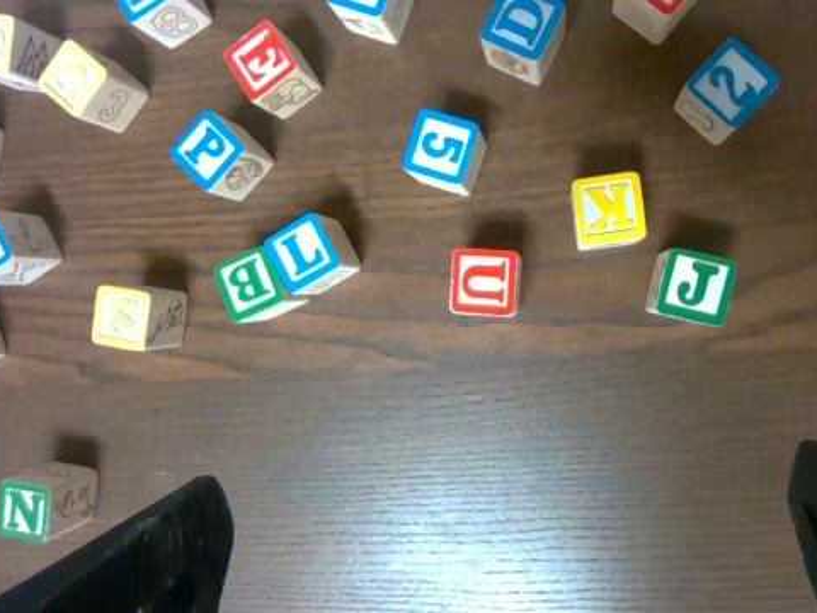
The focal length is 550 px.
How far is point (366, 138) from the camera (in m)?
0.292
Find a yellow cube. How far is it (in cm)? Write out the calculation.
Location: (606, 196)
Opposite edges: (604, 175), (613, 246)
Size in the image = sqrt((613 - 604)^2 + (246 - 175)^2) = 72 px
True size: about 3.2 cm
Depth = focal length * true size / size in the image = 550 * 3.2 / 72 = 24.4 cm
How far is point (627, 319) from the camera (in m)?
0.276
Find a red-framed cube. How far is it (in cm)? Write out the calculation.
Location: (485, 271)
Opposite edges: (452, 281), (520, 284)
Size in the image = sqrt((520 - 452)^2 + (284 - 281)^2) = 68 px
True size: about 3.1 cm
Depth = focal length * true size / size in the image = 550 * 3.1 / 68 = 25.1 cm
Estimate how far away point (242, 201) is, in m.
0.301
